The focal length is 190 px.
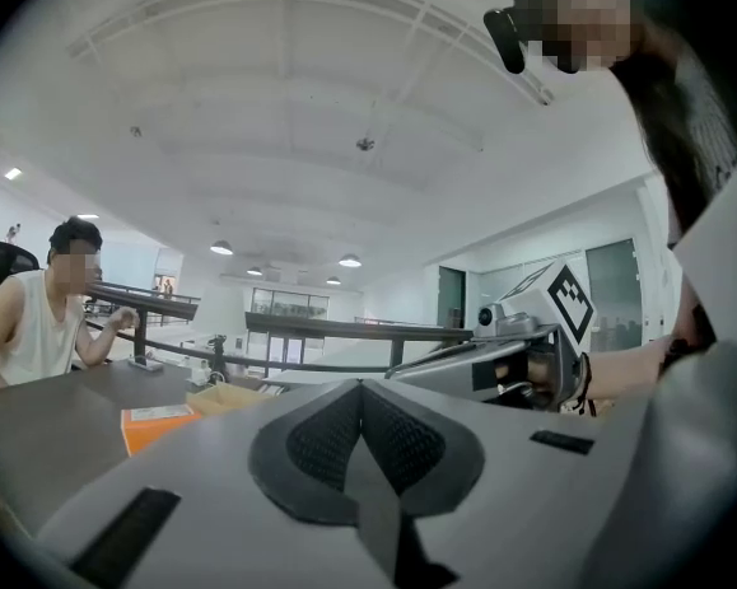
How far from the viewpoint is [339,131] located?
2.25 m

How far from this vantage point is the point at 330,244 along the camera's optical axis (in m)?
5.25

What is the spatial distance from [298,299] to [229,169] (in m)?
4.18

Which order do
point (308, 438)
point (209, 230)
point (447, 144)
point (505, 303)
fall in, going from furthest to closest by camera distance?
point (209, 230)
point (447, 144)
point (505, 303)
point (308, 438)

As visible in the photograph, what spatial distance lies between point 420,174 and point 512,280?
112.81 inches

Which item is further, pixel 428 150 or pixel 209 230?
pixel 209 230

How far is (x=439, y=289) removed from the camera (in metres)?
4.09

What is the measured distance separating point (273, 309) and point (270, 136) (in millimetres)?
4895

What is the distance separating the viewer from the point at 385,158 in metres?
2.69

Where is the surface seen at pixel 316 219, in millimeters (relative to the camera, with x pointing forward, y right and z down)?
(4198, -1216, -1758)

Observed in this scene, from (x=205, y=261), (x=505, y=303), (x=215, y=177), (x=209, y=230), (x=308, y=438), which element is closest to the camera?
(x=308, y=438)

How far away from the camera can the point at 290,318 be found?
819 mm

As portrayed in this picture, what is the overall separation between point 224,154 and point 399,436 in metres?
4.16

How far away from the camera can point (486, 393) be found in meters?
0.11

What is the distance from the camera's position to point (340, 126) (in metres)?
2.17

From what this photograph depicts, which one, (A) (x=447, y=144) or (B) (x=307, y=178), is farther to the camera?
(B) (x=307, y=178)

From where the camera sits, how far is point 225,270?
539.5cm

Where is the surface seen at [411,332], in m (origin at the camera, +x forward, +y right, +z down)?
(0.987, 0.227, 0.201)

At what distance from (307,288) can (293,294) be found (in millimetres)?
505

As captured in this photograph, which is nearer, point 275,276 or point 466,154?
point 466,154

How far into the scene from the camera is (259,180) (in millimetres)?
3032

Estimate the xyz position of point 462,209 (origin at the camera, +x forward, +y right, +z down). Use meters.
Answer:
(2.601, 1.436, -1.282)

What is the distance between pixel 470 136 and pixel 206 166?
442.9 centimetres
